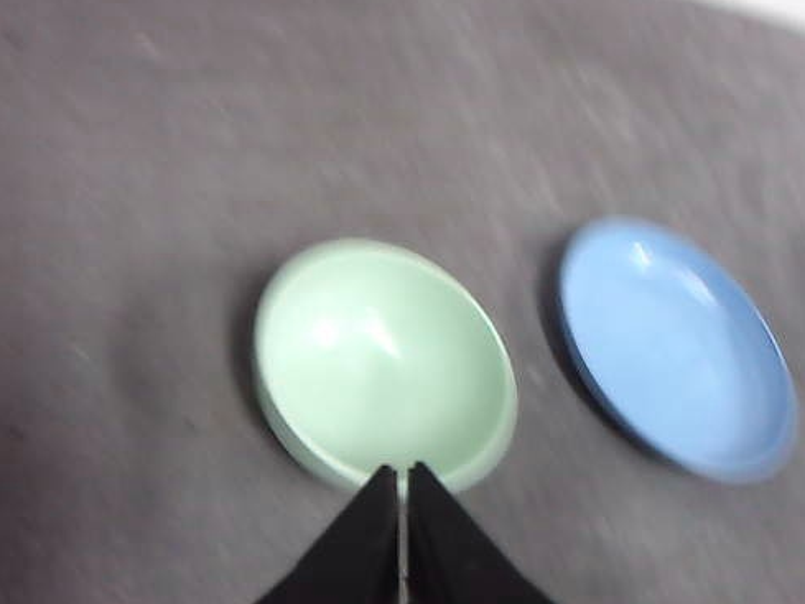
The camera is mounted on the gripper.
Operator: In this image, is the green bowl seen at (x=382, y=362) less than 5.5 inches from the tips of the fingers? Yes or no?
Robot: no
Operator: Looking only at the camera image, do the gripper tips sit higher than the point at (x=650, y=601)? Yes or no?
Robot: yes
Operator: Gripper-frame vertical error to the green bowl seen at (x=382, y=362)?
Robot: 4.1 inches down
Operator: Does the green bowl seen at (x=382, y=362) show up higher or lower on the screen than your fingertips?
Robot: higher
